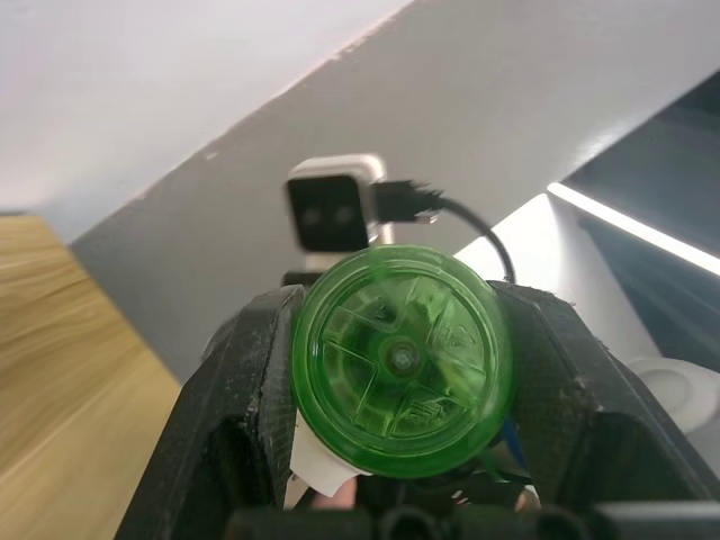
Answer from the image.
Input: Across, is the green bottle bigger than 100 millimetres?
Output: No
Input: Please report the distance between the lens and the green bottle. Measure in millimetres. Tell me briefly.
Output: Roughly 84 millimetres from the viewpoint.
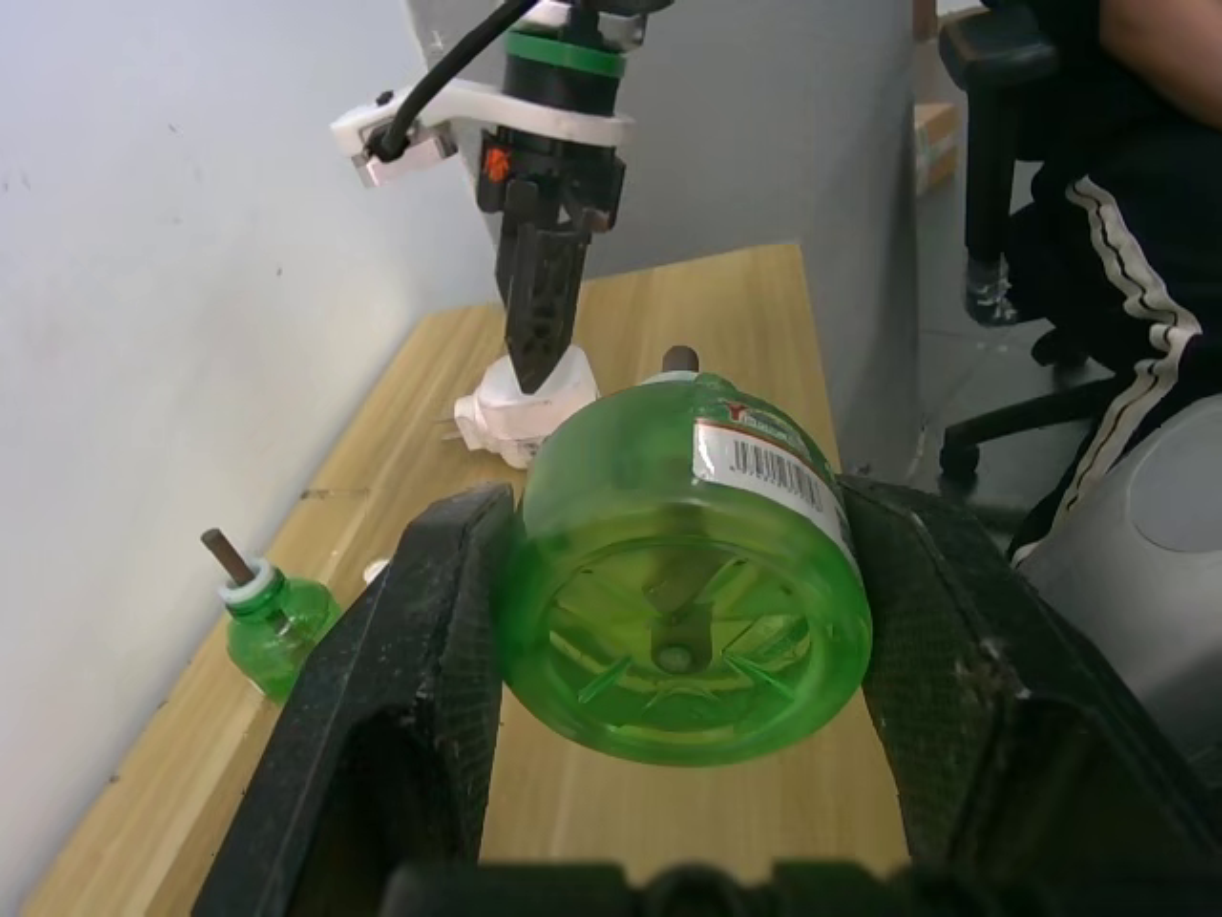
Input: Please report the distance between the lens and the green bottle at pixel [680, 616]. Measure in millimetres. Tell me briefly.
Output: Roughly 87 millimetres from the viewpoint.
